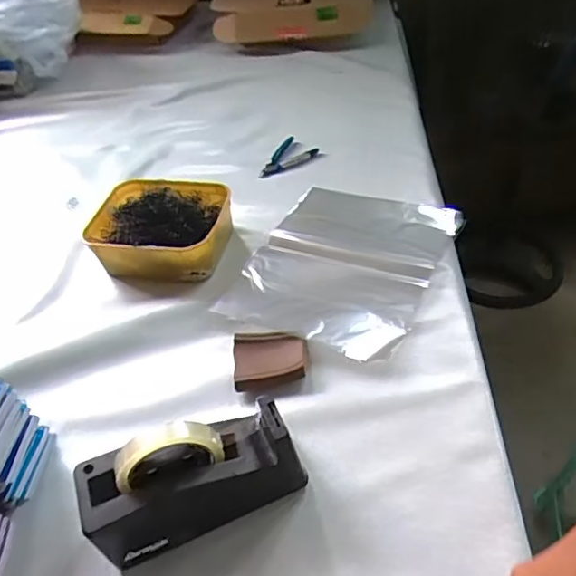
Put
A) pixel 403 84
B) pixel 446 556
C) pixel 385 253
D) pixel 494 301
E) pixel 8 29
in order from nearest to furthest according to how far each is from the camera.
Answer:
pixel 446 556, pixel 385 253, pixel 403 84, pixel 8 29, pixel 494 301

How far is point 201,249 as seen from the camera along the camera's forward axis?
78.6 cm

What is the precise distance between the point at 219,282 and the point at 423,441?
0.37 metres

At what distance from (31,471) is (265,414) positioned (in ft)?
0.97

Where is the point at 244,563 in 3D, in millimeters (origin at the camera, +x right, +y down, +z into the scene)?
(-43, 268, 525)

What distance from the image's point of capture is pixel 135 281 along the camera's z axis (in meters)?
0.84

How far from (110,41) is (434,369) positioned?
4.291 ft

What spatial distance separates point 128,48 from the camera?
5.017ft

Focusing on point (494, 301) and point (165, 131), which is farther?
point (494, 301)

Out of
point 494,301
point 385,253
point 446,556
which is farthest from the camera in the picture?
point 494,301

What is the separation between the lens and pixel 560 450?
59.09 inches

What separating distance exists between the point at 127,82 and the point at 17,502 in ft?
3.48

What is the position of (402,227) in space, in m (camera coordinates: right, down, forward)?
(0.174, -0.091, 0.838)

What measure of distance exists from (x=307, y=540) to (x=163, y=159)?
778 millimetres

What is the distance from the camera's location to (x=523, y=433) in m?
1.61

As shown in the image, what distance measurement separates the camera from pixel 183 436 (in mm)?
496

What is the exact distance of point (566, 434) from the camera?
1.63m

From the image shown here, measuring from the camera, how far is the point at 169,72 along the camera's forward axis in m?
1.35

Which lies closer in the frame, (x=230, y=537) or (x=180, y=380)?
(x=230, y=537)

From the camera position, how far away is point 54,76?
4.529 feet

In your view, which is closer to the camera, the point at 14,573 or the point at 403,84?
the point at 14,573

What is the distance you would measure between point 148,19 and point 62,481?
1219mm

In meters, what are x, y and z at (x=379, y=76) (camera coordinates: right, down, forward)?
(0.197, -0.450, 1.197)
